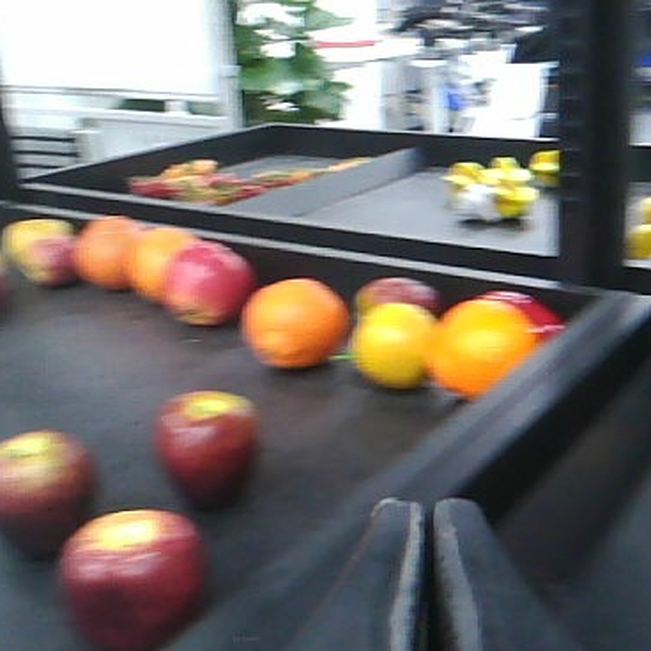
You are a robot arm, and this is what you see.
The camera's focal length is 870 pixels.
To grasp the orange at <294, 321>, the gripper must open about 4.3 in.
